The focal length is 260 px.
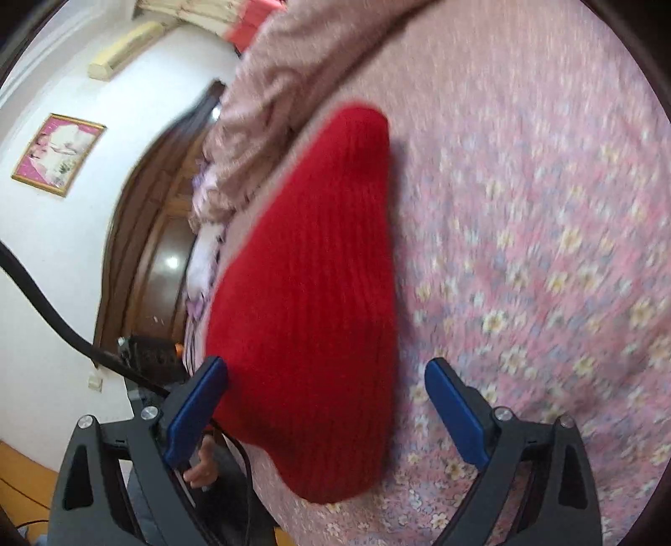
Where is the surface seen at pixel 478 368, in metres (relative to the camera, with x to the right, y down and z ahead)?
(0.064, 0.034, 0.089)

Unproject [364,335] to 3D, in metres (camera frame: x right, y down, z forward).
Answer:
(0.018, 0.022, 0.115)

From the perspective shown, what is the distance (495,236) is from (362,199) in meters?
0.078

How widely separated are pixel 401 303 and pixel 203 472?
30.1cm

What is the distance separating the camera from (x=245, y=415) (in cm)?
10.5

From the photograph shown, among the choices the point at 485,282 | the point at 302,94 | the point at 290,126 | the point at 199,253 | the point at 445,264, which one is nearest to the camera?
the point at 485,282

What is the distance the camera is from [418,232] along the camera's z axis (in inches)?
5.58

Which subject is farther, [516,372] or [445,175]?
[445,175]

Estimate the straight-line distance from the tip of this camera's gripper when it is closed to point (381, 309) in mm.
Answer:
37

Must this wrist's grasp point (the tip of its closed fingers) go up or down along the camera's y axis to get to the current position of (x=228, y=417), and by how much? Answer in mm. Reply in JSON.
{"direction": "down", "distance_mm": 29}

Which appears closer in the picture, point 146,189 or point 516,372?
point 516,372

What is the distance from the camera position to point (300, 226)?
0.131 meters

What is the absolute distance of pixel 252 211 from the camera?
0.594 m

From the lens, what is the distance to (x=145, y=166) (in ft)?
3.824

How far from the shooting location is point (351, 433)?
4.14 inches

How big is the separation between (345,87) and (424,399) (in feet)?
1.383

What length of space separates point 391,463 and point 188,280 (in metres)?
1.097

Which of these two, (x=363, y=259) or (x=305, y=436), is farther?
(x=363, y=259)

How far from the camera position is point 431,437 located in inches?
3.76

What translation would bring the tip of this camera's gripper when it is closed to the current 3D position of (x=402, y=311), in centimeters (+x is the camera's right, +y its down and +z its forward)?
(4.2, -2.3, 0.8)

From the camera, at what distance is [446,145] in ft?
0.445

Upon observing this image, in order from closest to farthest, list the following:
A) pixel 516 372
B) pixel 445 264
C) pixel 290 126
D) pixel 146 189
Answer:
pixel 516 372
pixel 445 264
pixel 290 126
pixel 146 189

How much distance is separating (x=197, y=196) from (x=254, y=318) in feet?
3.751

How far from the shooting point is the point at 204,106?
1385 millimetres

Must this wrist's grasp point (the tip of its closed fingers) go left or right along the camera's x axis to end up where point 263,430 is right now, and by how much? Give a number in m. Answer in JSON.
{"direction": "left", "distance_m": 0.029}

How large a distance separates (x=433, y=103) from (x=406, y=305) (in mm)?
163

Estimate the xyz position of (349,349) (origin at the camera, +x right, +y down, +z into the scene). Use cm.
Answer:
(1.1, 2.8, 11.2)
